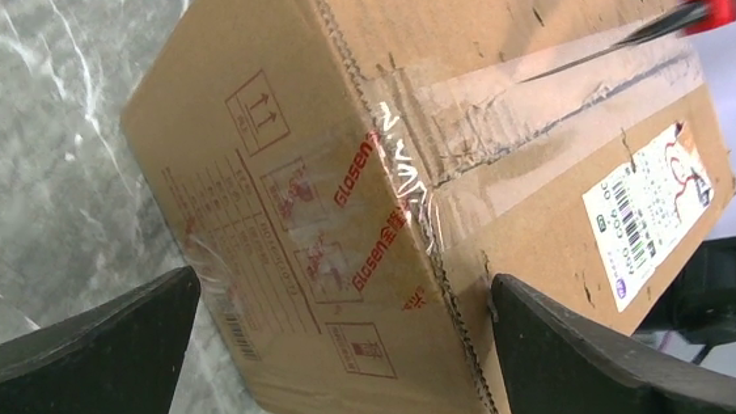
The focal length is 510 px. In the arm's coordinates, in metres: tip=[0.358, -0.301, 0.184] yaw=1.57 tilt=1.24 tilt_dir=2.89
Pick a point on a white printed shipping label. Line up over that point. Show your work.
White printed shipping label: at (648, 202)
Where the gripper would land: (177, 322)
Gap right in the image ≈ 0.150 m
Gap up in the image ≈ 0.049 m
Image right, in the arm's axes = (cos(yaw), sin(yaw)) = (cos(1.57), sin(1.57)) = (0.001, 1.000)
Image up, in the arm's axes = (-sin(yaw), cos(yaw)) = (-1.000, 0.001)
Move = gap right × image right + gap up × image up = 0.150 × (0.001, 1.000) + 0.049 × (-1.000, 0.001) = (-0.049, 0.150) m
New position = tip + move = (0.358, -0.301) + (-0.049, 0.150) = (0.309, -0.151) m
Distance to move = √((-0.049)² + 0.150²) = 0.158 m
Lined up already (within 0.02 m)? 0.158 ≥ 0.02, so no
